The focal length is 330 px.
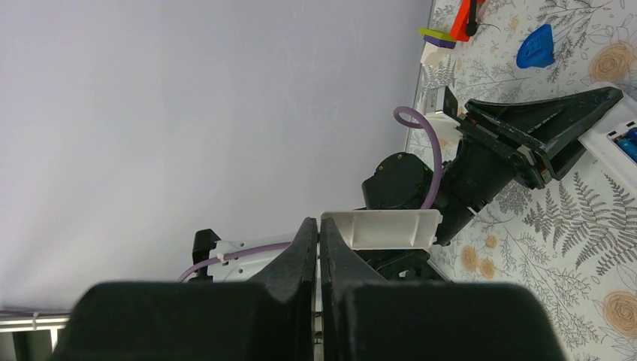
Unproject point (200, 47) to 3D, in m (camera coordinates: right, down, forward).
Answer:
(-0.250, -0.282, 0.664)

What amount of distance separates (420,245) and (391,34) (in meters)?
0.687

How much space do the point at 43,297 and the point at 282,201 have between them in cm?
60.3

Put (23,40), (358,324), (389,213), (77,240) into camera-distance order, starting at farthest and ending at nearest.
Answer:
(77,240) → (23,40) → (389,213) → (358,324)

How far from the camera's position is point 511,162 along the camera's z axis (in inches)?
11.69

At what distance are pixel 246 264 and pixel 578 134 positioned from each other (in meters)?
0.361

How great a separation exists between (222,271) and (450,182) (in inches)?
10.82

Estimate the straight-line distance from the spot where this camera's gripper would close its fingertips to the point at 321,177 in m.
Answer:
0.650

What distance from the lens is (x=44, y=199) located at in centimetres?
69.5

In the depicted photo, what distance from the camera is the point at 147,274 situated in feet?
2.590

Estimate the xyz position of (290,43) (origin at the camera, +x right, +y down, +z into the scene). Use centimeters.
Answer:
(-6.7, -30.0, 69.4)

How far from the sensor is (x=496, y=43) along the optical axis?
0.467 meters

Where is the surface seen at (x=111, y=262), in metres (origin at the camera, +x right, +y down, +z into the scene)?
(-0.498, 0.184, 0.763)

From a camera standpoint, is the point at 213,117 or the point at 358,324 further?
the point at 213,117

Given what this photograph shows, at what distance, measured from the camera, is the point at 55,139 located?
66.5 centimetres

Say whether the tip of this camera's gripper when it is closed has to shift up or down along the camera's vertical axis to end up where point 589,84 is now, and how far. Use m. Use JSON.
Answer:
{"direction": "up", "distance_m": 0.122}

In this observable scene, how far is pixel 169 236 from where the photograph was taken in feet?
2.532

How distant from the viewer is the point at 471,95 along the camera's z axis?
0.518m

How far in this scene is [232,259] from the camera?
0.387 m

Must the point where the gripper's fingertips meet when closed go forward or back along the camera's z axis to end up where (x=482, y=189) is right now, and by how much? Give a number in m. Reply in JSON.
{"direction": "forward", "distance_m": 0.175}

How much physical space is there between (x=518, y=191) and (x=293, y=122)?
1.584ft

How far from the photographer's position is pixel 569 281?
346mm

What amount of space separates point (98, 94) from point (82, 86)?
3.0 centimetres

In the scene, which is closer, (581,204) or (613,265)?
(613,265)

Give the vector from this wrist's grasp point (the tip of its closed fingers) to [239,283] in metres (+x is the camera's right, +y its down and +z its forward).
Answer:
(-0.008, -0.008, -0.116)

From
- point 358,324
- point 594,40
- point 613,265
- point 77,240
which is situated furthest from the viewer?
point 77,240

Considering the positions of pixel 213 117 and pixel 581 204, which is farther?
pixel 213 117
